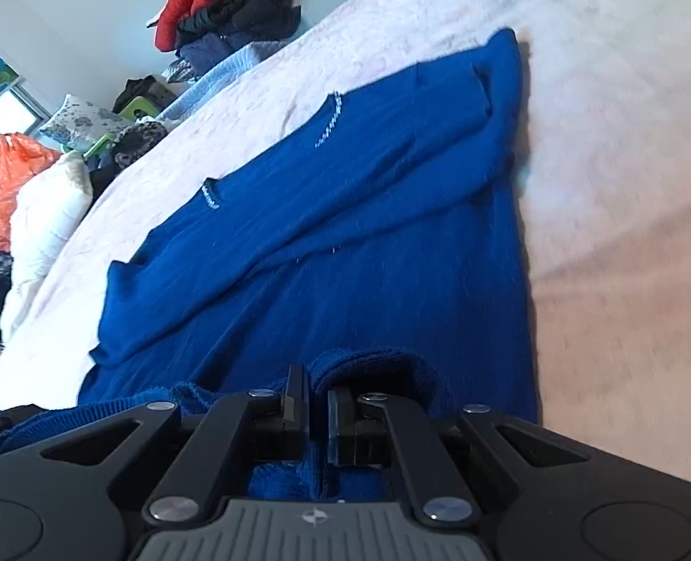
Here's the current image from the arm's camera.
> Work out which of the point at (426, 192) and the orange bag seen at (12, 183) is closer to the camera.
the point at (426, 192)
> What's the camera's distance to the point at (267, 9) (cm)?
167.4 centimeters
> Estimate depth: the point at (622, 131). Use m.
0.194 meters
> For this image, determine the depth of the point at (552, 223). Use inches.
7.7 inches
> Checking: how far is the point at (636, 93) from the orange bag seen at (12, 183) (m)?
1.511 meters
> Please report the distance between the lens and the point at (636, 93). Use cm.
19.9 centimeters
